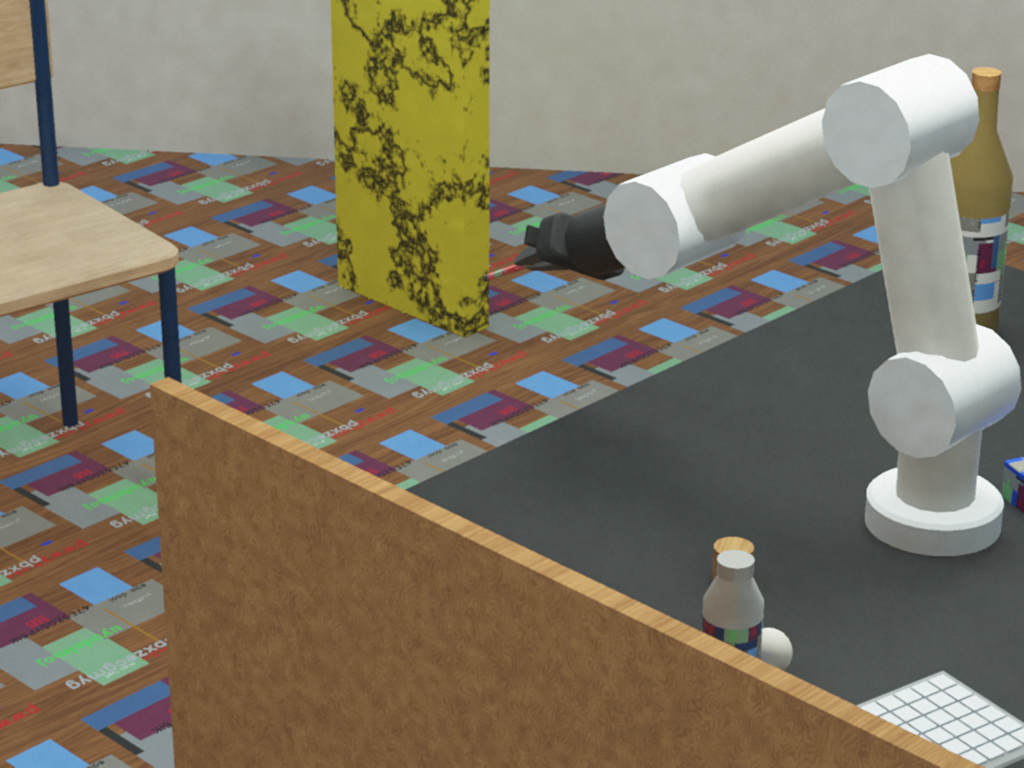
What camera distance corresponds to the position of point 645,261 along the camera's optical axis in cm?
230.5

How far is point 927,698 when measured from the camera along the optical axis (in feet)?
6.495

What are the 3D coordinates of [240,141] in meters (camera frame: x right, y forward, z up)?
(-0.630, 5.626, 0.563)

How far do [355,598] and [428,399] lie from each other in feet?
8.260

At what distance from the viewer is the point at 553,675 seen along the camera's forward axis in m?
1.809

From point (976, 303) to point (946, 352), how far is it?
47.0 cm

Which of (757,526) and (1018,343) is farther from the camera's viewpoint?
(1018,343)

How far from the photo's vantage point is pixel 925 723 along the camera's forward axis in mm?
1945

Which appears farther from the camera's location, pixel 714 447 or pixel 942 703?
pixel 714 447

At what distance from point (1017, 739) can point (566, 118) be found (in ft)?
12.134

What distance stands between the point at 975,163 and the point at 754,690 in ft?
3.463

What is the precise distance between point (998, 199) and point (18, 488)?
2.111m

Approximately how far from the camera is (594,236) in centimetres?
239.1

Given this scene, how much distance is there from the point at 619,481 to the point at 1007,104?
325.4 centimetres

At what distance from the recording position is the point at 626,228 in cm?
230.9

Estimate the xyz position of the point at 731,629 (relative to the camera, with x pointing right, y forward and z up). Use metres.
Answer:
(0.178, 1.962, -0.199)

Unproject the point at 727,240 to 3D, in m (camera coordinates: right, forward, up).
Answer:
(0.207, 2.327, 0.138)

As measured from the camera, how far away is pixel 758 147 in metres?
2.226

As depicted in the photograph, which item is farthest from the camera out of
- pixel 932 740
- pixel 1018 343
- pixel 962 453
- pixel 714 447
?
pixel 1018 343

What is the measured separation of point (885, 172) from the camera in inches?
83.43

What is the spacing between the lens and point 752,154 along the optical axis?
2.226 m

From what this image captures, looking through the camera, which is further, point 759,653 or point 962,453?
point 962,453

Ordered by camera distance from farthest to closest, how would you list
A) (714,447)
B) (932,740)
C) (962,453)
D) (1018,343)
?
1. (1018,343)
2. (714,447)
3. (962,453)
4. (932,740)
